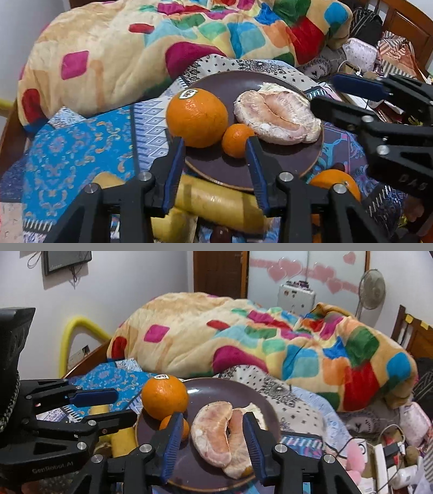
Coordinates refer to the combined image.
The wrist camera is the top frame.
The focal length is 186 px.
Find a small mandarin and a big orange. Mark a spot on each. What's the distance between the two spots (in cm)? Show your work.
Small mandarin: pixel (236, 140), depth ≈ 17.8 cm
Big orange: pixel (197, 117), depth ≈ 17.4 cm
Difference in the image plane ≈ 4.5 cm
Depth difference = 17.8 - 17.4 = 0.4 cm
Distance = √(difference in the image plane² + depth difference²) = √(4.5² + 0.4²) = 4.5 cm
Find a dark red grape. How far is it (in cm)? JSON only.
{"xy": [220, 234], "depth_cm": 12.5}
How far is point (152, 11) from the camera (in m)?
0.693
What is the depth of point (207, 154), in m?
0.193
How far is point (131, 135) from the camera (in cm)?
22.1
